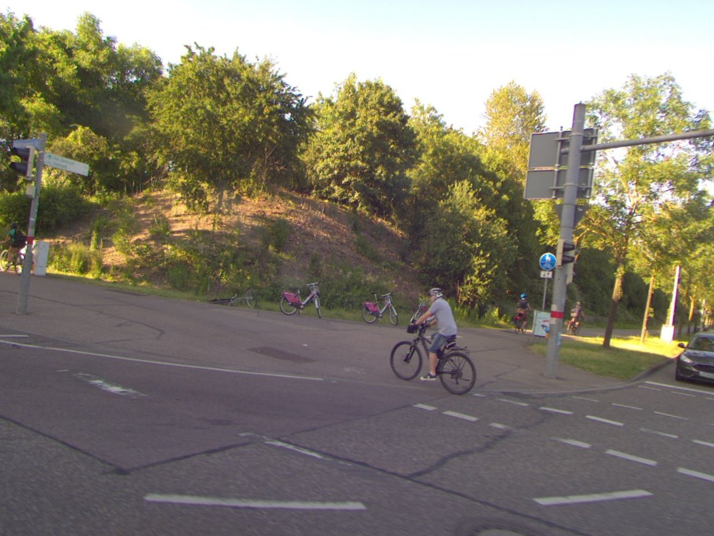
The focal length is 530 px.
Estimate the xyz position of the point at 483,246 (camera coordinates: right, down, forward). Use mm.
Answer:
(6821, -1123, 28638)

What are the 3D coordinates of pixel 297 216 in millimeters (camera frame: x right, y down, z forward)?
(-3268, -2689, 29241)

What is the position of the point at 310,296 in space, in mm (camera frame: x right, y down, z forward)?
(-1797, 1040, 20527)

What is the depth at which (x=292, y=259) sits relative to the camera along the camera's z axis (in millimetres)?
23556

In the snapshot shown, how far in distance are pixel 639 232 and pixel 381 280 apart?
10370 millimetres

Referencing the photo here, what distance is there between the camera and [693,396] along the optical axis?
12.3m

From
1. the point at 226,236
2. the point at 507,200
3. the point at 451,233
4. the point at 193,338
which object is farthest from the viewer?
the point at 507,200

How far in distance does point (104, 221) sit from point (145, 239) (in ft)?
9.52

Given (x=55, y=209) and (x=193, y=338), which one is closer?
(x=193, y=338)

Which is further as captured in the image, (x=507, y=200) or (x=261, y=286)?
(x=507, y=200)

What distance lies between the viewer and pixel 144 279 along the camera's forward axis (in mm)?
20371

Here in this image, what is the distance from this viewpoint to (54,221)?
2526 centimetres

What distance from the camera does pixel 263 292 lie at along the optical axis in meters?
19.8

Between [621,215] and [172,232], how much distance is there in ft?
61.6

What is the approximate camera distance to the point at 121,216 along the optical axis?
2637cm

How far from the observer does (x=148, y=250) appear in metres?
21.7

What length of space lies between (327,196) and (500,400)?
29890 millimetres

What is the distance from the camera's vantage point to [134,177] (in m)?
31.2

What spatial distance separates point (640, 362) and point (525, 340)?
15.0ft

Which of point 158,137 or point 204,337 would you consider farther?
point 158,137

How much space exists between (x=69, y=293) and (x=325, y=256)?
1303 centimetres

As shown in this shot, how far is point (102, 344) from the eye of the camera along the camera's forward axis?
9210 mm

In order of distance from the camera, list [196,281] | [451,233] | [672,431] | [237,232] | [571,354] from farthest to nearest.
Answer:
[451,233] > [237,232] > [196,281] > [571,354] > [672,431]
